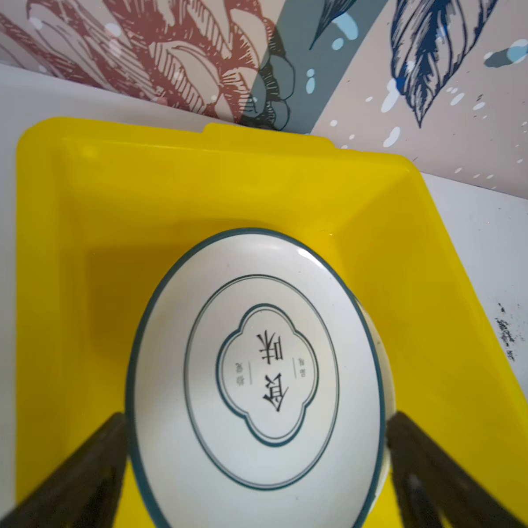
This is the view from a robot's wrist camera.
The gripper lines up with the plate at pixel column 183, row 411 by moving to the left.
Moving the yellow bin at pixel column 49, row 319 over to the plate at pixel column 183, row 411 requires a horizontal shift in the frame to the right.
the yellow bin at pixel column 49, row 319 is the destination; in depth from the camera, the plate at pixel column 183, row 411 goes closer
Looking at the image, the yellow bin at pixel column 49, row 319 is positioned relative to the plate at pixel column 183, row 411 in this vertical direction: up.
